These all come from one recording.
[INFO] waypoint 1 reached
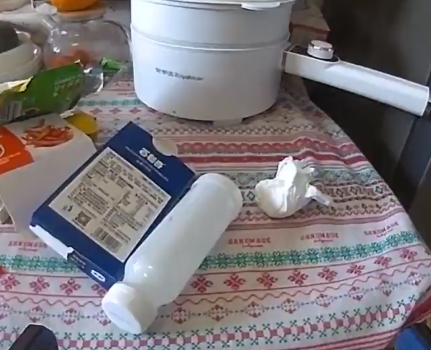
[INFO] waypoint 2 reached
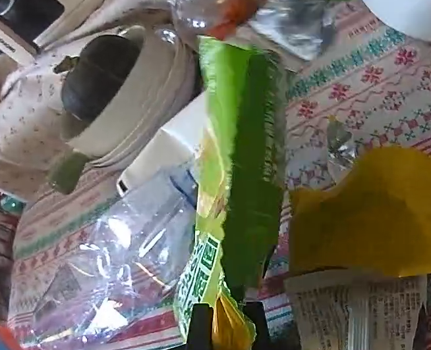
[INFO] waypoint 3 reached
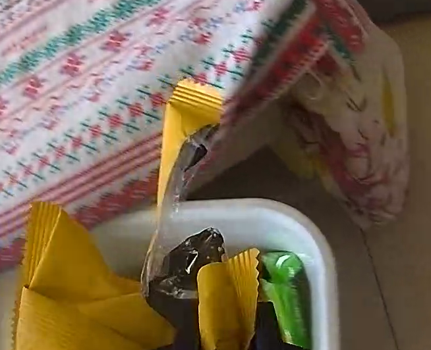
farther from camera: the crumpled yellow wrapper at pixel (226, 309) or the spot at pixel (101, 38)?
spot at pixel (101, 38)
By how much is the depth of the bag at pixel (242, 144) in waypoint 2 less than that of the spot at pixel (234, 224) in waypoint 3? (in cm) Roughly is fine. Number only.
13
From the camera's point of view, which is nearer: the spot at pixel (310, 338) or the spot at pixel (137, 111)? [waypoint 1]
spot at pixel (310, 338)
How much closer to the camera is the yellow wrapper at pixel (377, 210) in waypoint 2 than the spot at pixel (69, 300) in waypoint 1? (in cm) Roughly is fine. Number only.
14
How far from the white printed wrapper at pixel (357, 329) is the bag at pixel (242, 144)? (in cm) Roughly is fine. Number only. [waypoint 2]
13
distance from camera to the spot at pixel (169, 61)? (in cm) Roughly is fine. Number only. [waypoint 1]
50
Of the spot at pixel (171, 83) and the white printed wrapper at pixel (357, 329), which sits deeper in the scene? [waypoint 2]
spot at pixel (171, 83)
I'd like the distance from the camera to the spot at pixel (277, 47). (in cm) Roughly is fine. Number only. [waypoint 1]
51
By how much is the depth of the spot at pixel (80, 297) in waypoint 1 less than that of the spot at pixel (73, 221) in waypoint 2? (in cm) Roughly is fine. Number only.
14
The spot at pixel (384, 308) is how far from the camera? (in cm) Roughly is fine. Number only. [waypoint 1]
32
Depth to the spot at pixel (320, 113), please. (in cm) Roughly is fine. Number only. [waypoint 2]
29
